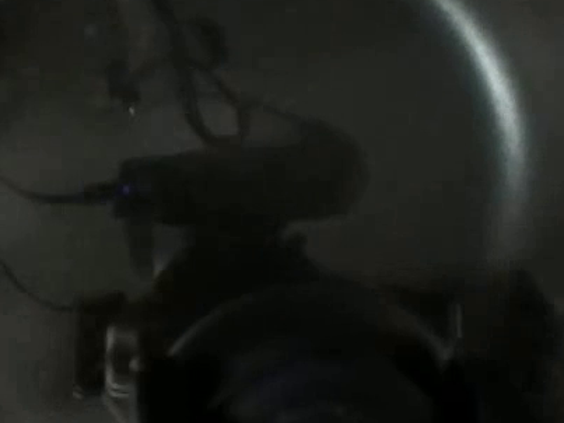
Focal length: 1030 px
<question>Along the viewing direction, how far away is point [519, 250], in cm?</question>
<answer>I'd say 28 cm.</answer>
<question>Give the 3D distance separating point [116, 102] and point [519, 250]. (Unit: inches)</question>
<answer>Straight line: 4 in.</answer>
